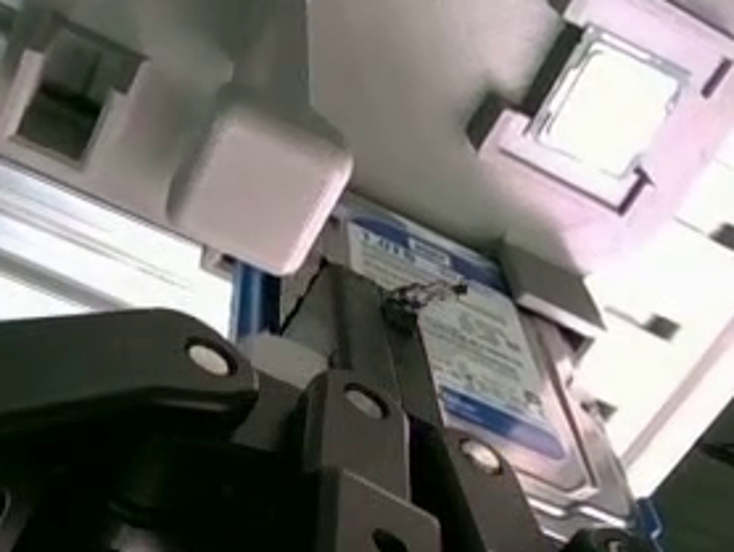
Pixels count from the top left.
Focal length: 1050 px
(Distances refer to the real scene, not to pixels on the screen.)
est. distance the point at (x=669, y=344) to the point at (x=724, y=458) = 38.0 inches
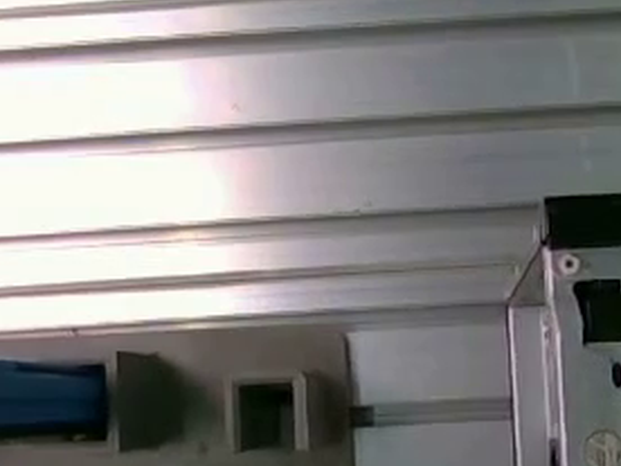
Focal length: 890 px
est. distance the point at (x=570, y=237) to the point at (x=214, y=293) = 8.3 inches
